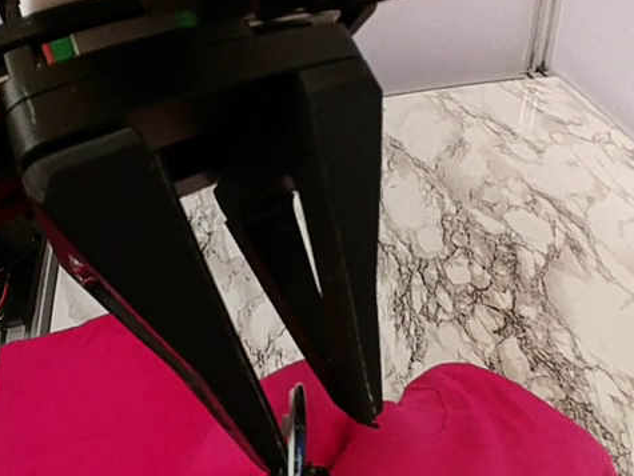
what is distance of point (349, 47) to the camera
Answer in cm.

about 9.1 centimetres

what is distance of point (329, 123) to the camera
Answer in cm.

about 8.7 centimetres

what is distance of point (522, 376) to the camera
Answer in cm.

about 31.0 centimetres

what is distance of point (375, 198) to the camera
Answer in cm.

about 9.5 centimetres

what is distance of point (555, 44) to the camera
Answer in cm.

about 63.6 centimetres

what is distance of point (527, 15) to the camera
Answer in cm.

about 63.2 centimetres

